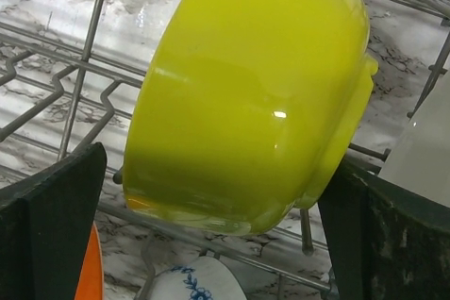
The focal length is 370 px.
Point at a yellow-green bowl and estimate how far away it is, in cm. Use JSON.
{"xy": [258, 87], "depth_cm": 10.1}
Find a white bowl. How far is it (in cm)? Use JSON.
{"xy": [198, 296], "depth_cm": 19.2}
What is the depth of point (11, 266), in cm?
8.6
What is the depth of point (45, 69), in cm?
26.9
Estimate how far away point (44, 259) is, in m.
0.101
